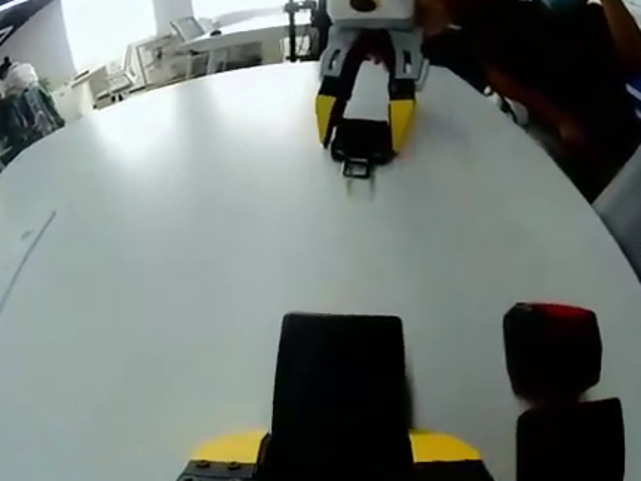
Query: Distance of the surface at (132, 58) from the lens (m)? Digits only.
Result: 3.072
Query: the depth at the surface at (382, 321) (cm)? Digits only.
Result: 11.7
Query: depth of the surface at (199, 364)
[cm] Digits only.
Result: 14.8
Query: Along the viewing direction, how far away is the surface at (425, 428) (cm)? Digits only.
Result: 11.8
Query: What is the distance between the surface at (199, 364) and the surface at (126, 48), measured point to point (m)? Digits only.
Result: 4.565
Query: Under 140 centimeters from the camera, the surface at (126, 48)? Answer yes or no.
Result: no
